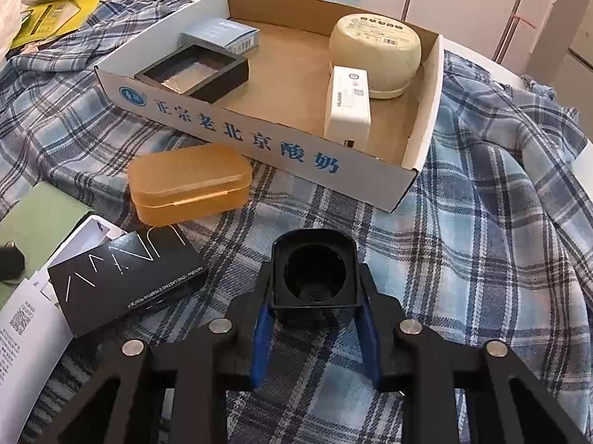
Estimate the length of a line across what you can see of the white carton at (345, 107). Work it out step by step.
True size: about 2.2 cm
Endpoints: (326, 106), (370, 110)
Size in pixels = sqrt((370 - 326)^2 + (110 - 106)^2) = 44 px
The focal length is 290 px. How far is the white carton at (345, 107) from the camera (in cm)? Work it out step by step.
Distance from the camera = focal length * true size / size in pixels = 290 * 2.2 / 44 = 14.5 cm
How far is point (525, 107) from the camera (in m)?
0.226
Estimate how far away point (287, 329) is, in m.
0.123
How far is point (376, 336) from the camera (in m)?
0.074
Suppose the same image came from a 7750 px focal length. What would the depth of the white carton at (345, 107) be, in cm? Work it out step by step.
Distance from the camera = focal length * true size / size in pixels = 7750 * 2.2 / 44 = 387.5 cm
